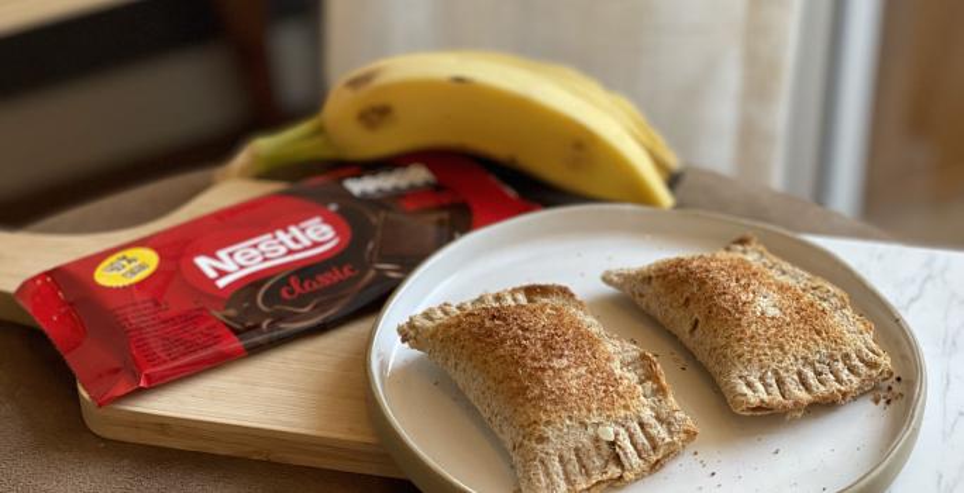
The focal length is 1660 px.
Along the optical axis, the bunch of banana at (481, 124) is offset behind the toasted hand pie at (761, 327) by 12.3 centimetres.
The estimated depth of the chocolate bar package from the camera is 55.7 centimetres.
The camera depth at the point at (330, 355) is 52.9 centimetres.
Straight-line distance, the bunch of banana at (481, 124) to the toasted hand pie at (761, 327): 16.4 centimetres.
The point at (754, 93) and the point at (13, 282) differ in depth, and the closer of them is the point at (13, 282).
